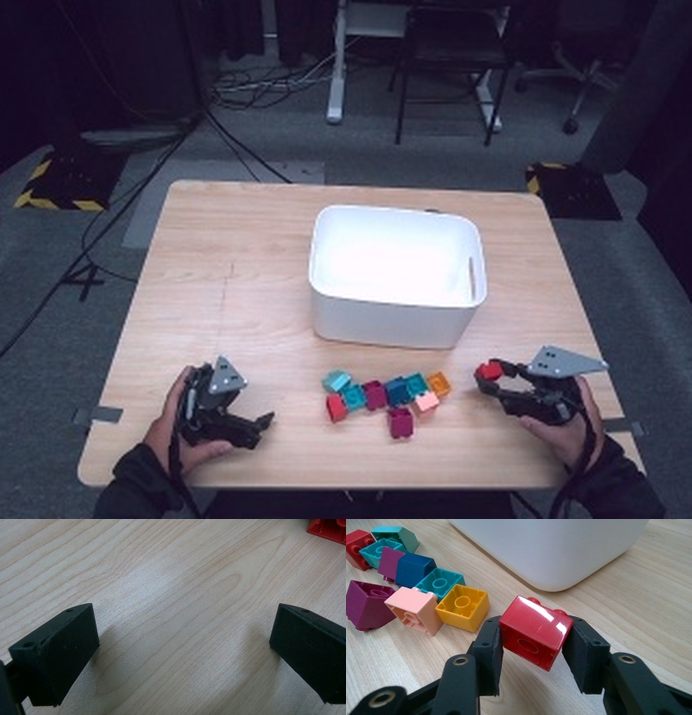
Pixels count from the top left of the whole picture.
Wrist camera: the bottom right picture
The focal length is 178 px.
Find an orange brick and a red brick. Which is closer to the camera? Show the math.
Orange brick: at (462, 606), depth ≈ 14.2 cm
Red brick: at (535, 631), depth ≈ 8.1 cm
Comparison: 8.1 < 14.2
Closer: red brick
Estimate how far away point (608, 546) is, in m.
0.165
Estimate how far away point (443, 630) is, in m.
0.155
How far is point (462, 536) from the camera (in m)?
0.253
